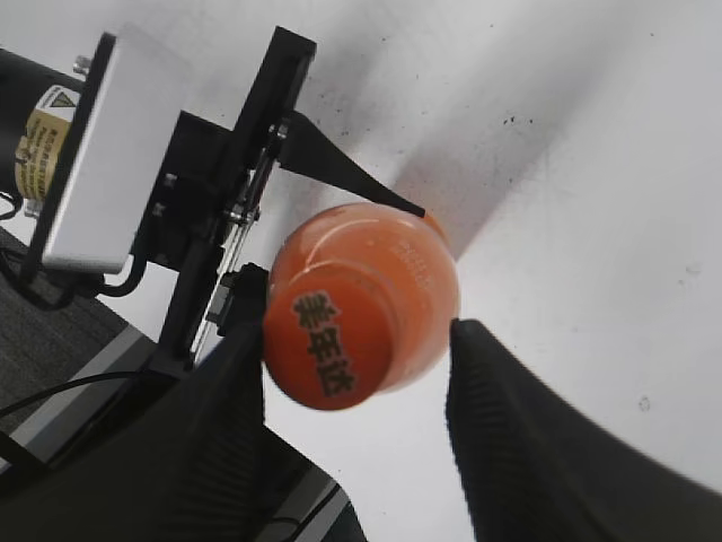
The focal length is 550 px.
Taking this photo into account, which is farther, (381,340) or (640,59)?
(640,59)

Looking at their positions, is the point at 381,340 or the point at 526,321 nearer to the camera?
the point at 381,340

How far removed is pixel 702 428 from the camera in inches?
13.12

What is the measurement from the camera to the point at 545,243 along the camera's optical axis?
34.5 cm

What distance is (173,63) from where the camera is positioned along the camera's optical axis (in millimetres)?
169

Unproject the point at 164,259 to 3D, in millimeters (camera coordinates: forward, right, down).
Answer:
(240, -86, 4)

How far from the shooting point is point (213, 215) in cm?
22.3

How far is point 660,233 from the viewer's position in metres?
0.332

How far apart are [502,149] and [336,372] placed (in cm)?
26.1

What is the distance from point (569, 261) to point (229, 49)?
260 millimetres

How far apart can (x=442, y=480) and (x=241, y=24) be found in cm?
33.0

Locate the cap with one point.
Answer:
[327, 343]

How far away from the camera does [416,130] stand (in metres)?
0.355

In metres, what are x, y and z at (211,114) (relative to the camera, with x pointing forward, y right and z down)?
(0.378, -0.104, -0.092)

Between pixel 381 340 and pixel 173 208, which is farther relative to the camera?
pixel 173 208

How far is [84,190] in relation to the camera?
0.542 ft

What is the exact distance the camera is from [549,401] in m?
0.087
